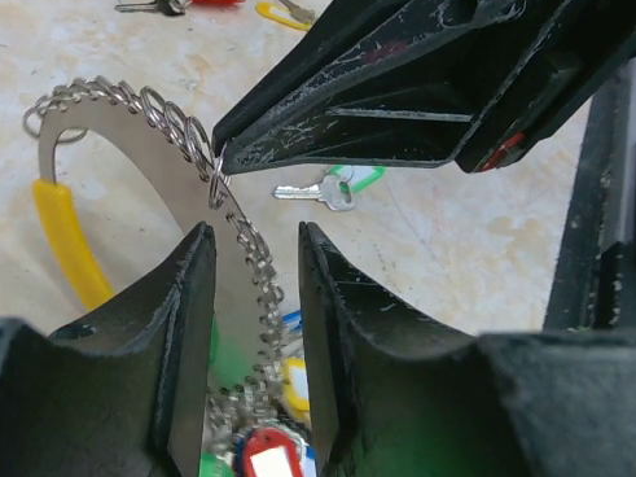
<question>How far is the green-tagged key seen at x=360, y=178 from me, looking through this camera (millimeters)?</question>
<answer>331 millimetres</answer>
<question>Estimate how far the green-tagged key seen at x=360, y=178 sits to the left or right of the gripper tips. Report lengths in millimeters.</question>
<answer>right by 67 millimetres</answer>
